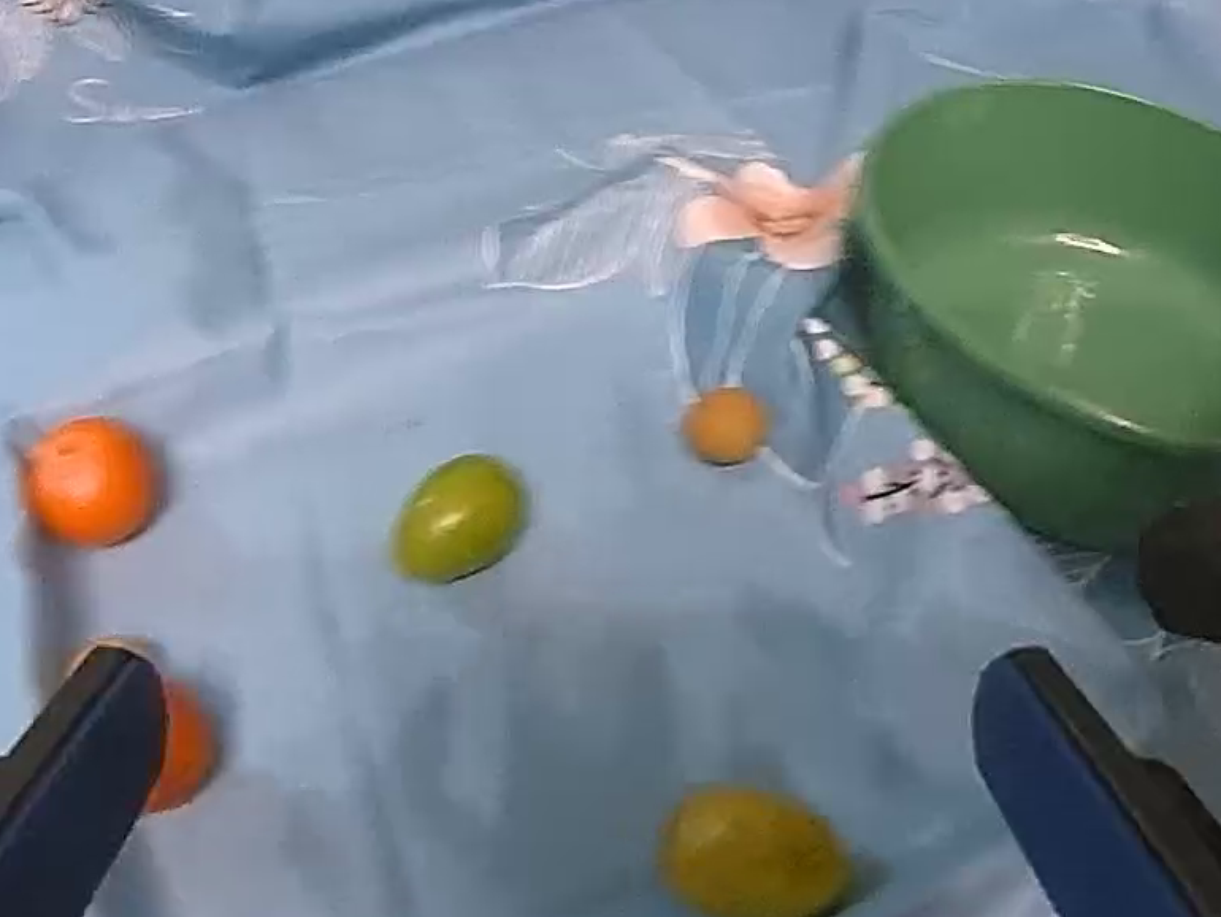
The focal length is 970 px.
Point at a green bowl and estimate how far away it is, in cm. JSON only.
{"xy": [1085, 284], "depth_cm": 37.0}
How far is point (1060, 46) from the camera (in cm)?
56.9
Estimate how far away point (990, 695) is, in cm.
10.5
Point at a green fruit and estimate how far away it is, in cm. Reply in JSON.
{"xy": [460, 521], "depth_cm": 28.6}
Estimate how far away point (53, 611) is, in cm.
27.1
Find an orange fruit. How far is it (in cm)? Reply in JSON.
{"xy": [89, 470], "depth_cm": 29.4}
